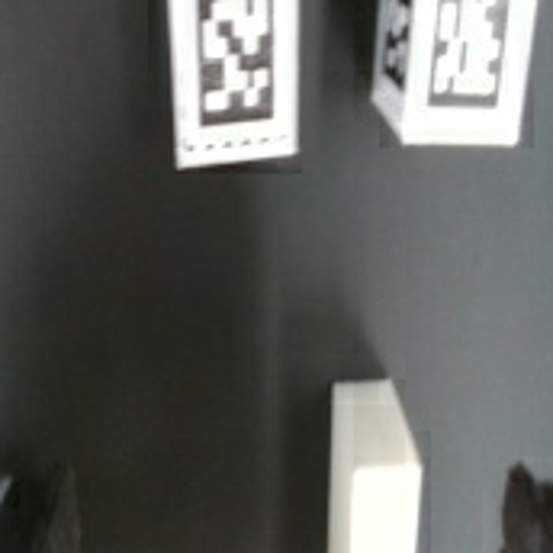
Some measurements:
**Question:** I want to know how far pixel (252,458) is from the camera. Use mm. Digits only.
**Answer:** 188

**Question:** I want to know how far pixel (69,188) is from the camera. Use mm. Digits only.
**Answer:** 159

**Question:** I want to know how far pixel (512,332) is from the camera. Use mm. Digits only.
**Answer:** 188

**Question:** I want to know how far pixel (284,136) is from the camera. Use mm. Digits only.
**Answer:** 133

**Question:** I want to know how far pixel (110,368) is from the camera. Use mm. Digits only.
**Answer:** 174

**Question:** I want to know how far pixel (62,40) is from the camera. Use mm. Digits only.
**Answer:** 149

